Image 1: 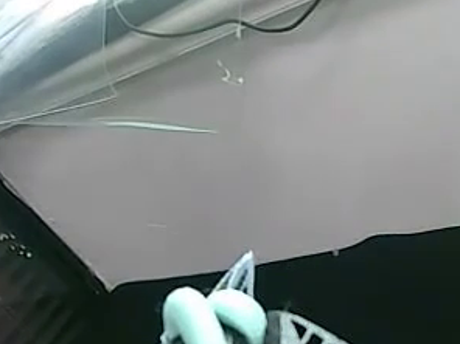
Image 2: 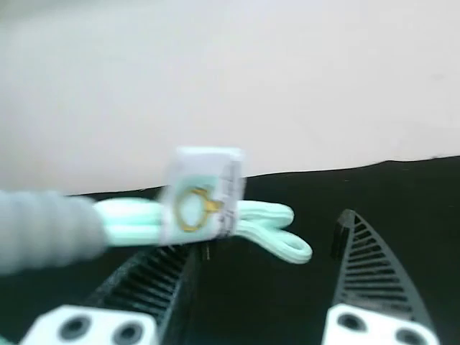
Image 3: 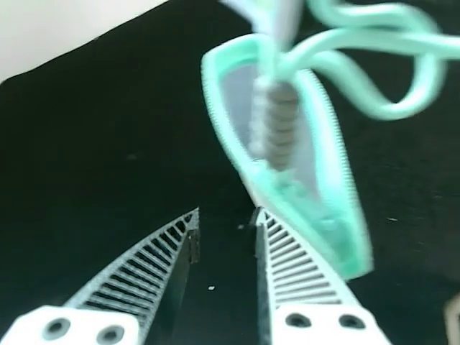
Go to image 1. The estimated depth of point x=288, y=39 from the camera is 52.3cm.
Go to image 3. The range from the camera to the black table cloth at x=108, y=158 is 39.2cm.
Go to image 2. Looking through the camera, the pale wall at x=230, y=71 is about 30.4cm away.
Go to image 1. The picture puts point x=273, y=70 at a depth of 55.2cm.
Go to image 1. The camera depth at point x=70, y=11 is 59.1cm.
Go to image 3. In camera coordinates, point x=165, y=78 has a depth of 43.2cm.
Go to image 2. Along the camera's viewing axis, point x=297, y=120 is 32.6cm out.
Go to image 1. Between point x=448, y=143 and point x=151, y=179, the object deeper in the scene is point x=151, y=179.
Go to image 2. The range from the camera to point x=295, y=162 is 35.7cm.
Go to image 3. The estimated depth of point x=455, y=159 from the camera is 32.8cm.
